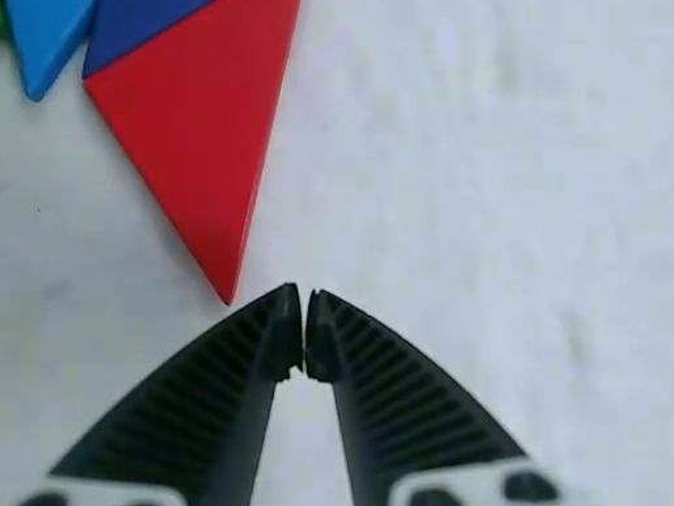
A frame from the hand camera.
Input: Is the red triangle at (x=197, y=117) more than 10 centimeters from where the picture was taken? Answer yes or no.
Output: Yes.
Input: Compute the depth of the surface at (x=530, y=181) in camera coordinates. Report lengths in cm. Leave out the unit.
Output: 17.3
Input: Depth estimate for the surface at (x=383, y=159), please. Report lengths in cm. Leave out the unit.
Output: 17.0
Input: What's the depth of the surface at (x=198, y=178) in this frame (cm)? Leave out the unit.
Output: 16.0
